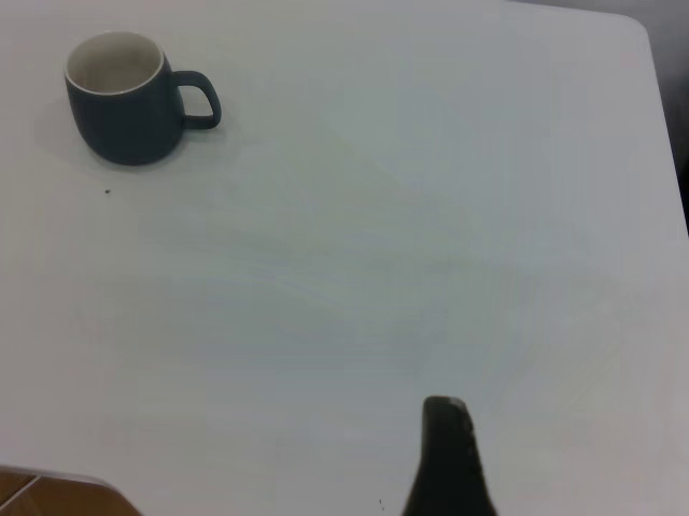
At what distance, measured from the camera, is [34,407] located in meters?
0.487

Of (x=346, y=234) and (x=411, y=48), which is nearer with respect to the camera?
(x=346, y=234)

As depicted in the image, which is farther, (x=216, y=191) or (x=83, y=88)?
(x=216, y=191)

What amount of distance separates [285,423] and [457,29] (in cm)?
47.2

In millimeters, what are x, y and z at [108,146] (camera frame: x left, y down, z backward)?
(203, -103, -581)

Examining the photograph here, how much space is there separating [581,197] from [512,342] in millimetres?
169

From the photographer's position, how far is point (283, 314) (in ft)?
1.747

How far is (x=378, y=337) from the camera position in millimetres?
525

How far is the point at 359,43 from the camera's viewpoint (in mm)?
703

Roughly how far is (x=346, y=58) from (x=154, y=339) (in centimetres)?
36.0

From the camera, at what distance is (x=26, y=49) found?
681mm

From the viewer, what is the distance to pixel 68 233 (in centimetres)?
56.6

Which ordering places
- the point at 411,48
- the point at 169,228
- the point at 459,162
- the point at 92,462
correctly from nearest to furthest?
the point at 92,462
the point at 169,228
the point at 459,162
the point at 411,48

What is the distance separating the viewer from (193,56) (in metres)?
0.684

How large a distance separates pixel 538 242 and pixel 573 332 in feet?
0.289

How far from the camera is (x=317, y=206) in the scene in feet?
1.936

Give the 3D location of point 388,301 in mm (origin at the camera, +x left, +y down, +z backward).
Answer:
(-41, 32, -542)

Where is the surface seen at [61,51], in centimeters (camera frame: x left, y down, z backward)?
(28.5, -22.0, -68.2)

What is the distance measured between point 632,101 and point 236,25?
0.421 m

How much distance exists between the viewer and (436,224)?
0.584m

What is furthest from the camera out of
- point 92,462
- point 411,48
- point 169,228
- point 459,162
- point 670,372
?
point 411,48

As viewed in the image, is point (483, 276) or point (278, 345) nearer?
point (278, 345)

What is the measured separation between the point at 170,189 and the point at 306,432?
0.840 ft
